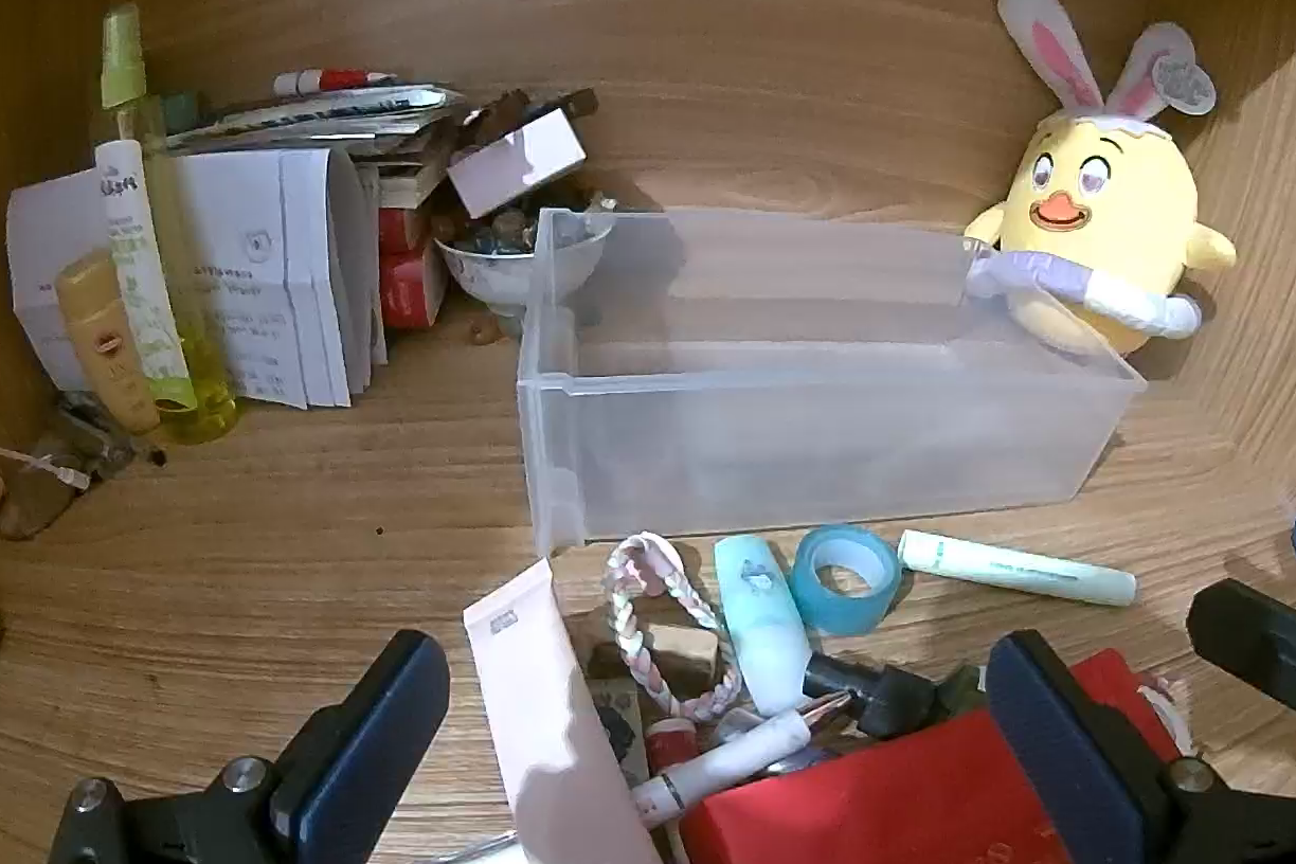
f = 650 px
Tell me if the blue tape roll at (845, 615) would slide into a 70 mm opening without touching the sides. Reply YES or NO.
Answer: YES
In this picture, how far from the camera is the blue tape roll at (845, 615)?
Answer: 22 cm
